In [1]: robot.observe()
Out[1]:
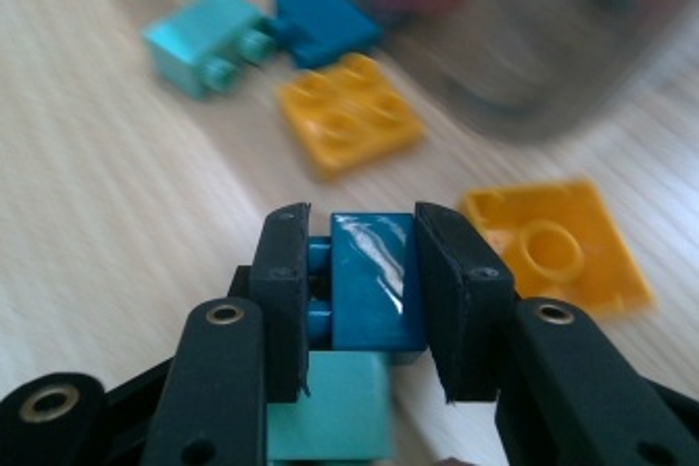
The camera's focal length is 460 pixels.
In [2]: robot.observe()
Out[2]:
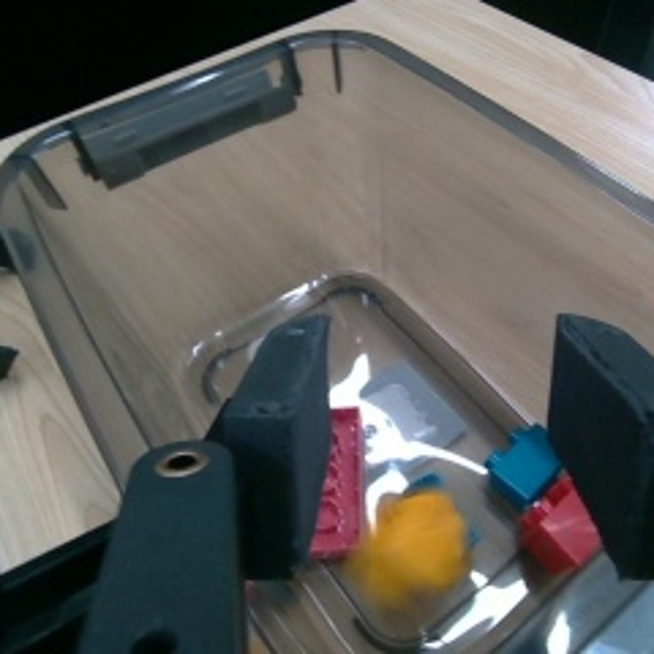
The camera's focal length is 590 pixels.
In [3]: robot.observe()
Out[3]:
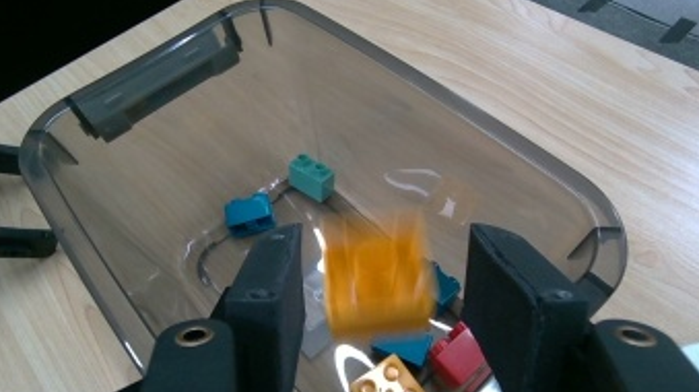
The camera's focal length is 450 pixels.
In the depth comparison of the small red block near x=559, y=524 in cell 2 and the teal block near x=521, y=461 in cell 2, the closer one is the small red block.
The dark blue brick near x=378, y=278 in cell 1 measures 15 mm across.
